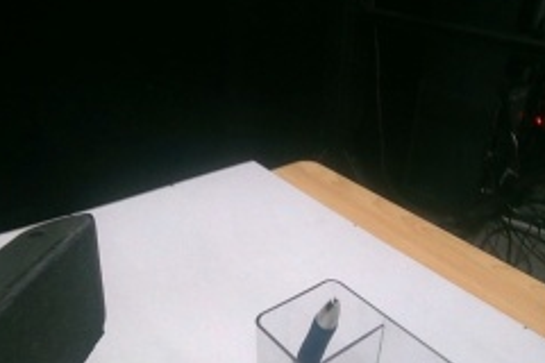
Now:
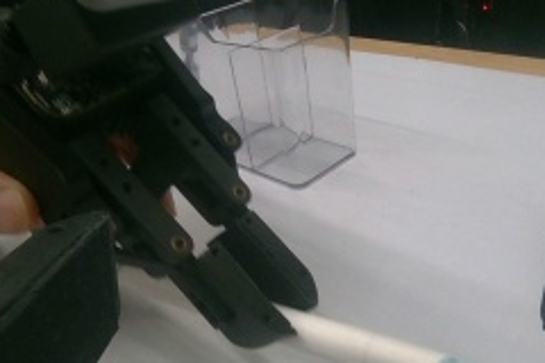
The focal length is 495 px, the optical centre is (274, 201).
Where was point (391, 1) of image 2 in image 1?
[449, 107]
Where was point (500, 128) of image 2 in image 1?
out of view
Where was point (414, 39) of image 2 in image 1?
[464, 148]
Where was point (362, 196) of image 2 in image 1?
out of view
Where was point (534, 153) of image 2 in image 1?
out of view
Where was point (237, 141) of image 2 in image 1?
moved
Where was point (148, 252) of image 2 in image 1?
moved
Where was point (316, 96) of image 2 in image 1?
out of view
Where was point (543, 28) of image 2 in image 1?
out of view
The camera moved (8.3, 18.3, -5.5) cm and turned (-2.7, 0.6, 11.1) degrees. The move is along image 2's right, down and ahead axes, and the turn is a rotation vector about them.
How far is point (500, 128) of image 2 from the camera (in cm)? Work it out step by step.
Same point in image 1: out of view, so can't triangulate
Depth ≈ 33.1 cm
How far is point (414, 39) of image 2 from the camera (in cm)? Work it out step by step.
Same point in image 1: (464, 148)
Lens distortion: small
Corrected for the turn = (464, 148) rotated by (2.7, -0.6, -11.1) degrees = (444, 89)
Disparity in y = 89 - 39 = 50 px
Pixels from centre = 89 - 201 = -112 px
Depth = (focal length × move down - pixels from centre × move ahead) / disparity = (495 × 18.3 - (-112) × (-5.5)) / 50 = (9058.5 - 616) / 50 = 8442.5 / 50 = 168.8 cm
